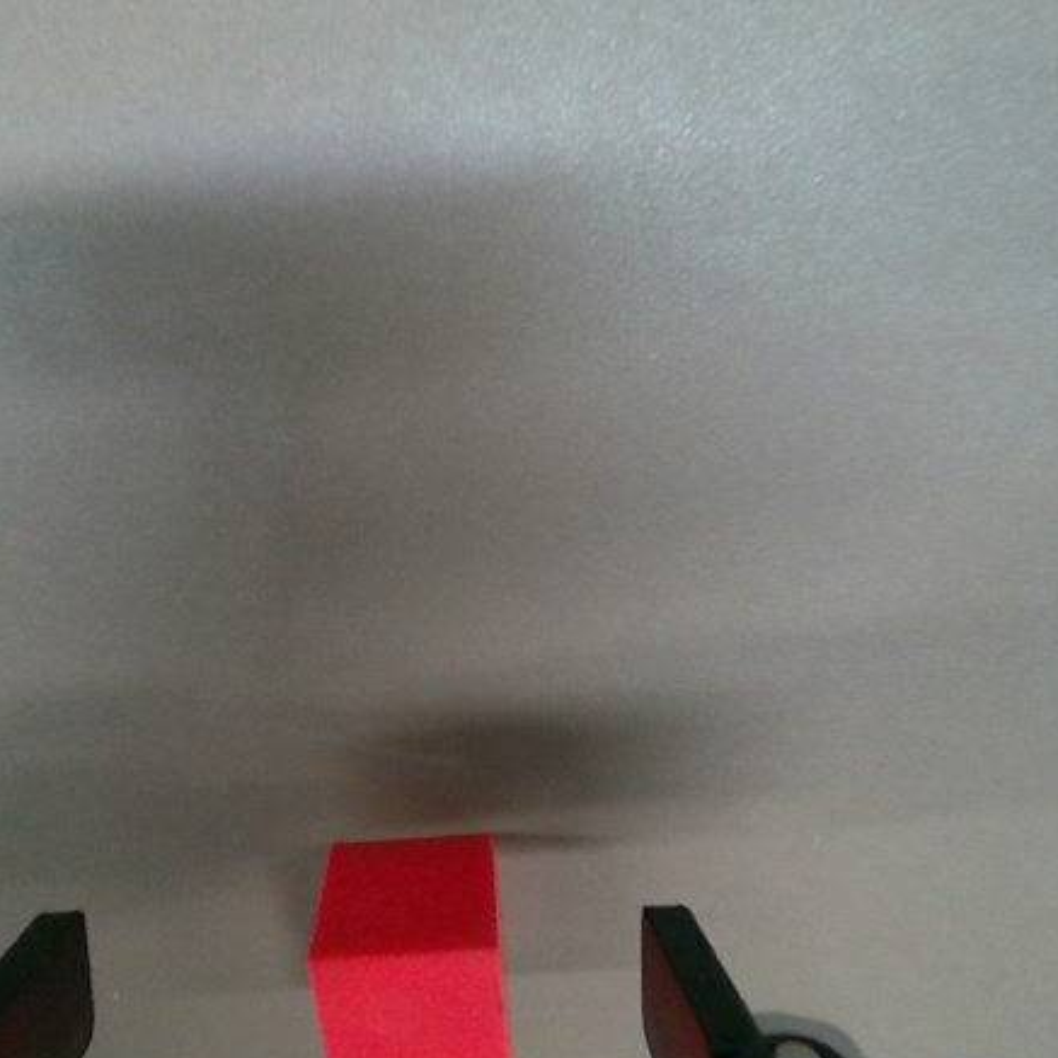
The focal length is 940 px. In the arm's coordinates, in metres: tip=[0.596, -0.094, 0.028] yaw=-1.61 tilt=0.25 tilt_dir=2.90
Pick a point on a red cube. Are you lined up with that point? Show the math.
Red cube: at (405, 962)
Where the gripper would land: (383, 815)
Offset right in the picture ≈ 0.006 m
Offset up in the picture ≈ -0.009 m
Picture right, in the arm's axes = (cos(yaw), sin(yaw)) = (cos(-1.61), sin(-1.61)) = (-0.039, -0.999)
Picture up, in the arm's axes = (-sin(yaw), cos(yaw)) = (0.999, -0.039)
Move = offset right × picture right + offset up × picture up = 0.006 × (-0.039, -0.999) + (-0.009) × (0.999, -0.039) = (-0.009, -0.006) m
Goal = tip + move = (0.596, -0.094) + (-0.009, -0.006) = (0.587, -0.100) m
Length of the move = √((-0.009)² + (-0.006)²) = 0.011 m
Lined up (within 0.02 m)? 0.011 < 0.02, so yes
